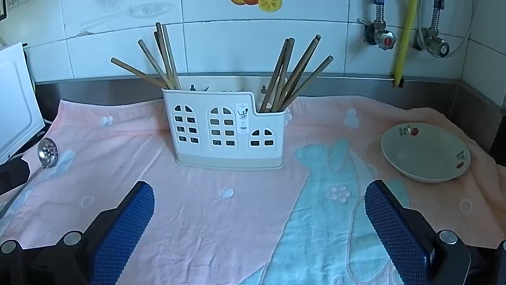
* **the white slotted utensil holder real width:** 19 centimeters
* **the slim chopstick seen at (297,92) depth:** 37 centimeters
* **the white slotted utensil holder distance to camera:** 40 centimeters
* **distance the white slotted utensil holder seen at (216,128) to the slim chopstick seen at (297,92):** 14 centimeters
